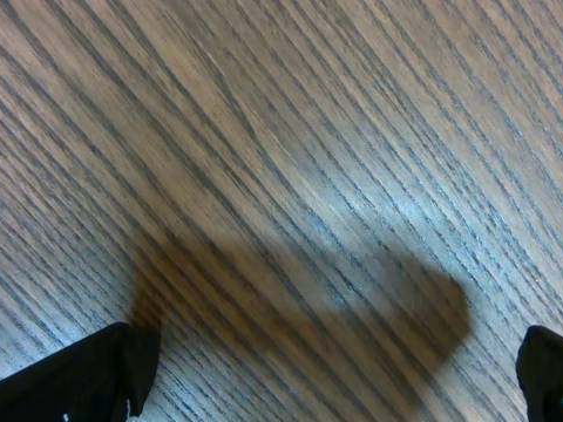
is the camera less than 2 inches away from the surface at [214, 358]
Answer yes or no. No.
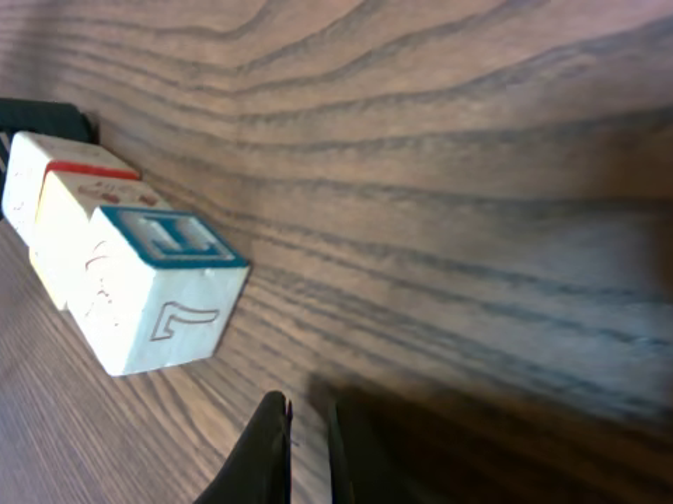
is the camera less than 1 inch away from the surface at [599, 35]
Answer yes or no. No.
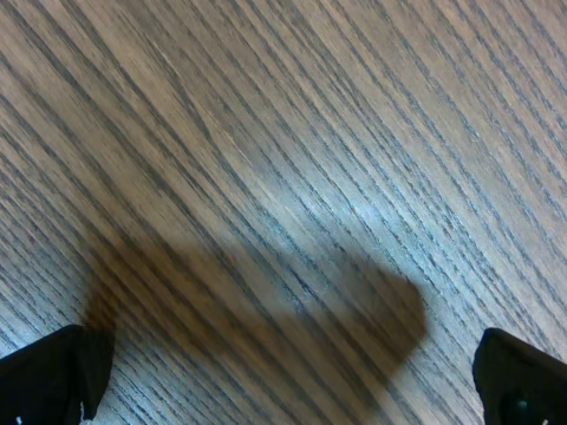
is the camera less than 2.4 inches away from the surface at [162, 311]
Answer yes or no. No.
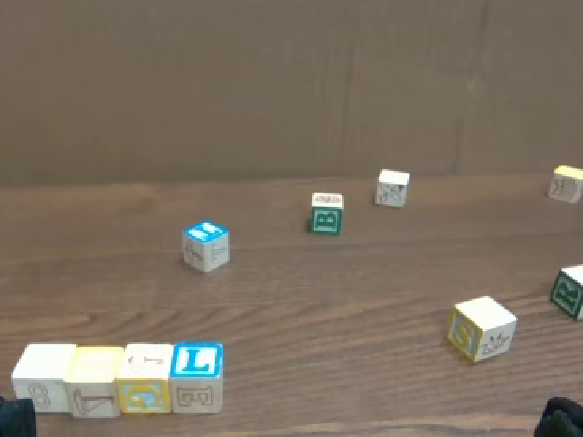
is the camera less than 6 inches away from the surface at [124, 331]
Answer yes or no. No.
